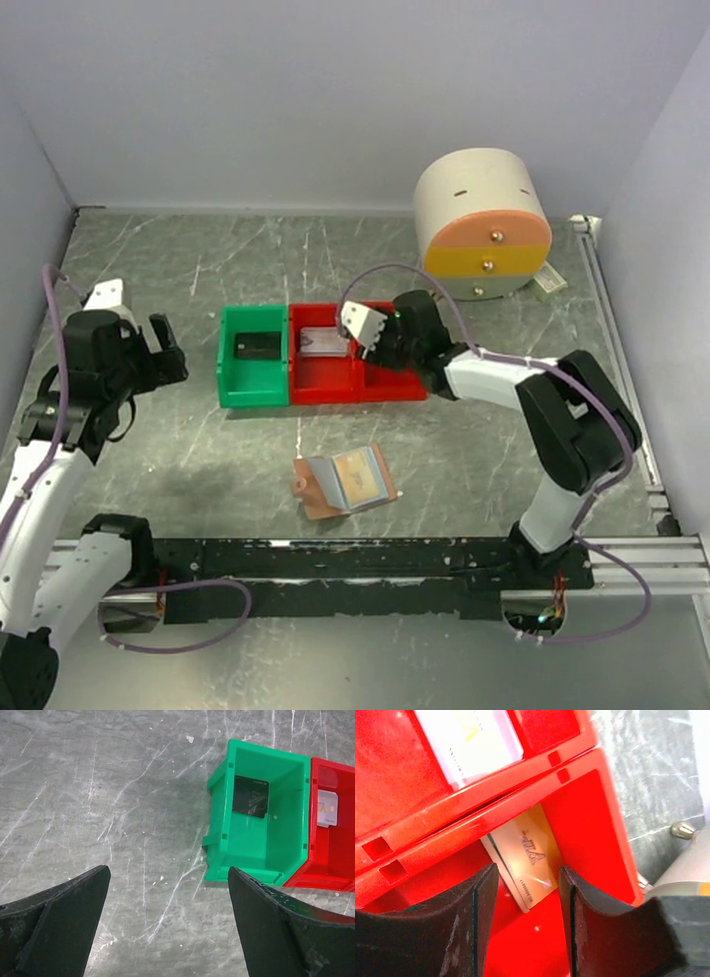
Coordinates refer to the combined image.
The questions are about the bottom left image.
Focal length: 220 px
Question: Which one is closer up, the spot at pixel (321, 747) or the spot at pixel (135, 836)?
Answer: the spot at pixel (135, 836)

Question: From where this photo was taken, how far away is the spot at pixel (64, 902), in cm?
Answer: 9.0 centimeters

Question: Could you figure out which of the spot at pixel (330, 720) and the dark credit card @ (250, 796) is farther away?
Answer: the spot at pixel (330, 720)

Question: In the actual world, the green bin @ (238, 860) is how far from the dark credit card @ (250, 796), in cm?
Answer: 10.4 centimeters

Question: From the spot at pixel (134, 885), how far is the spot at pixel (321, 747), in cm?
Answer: 40.9 centimeters

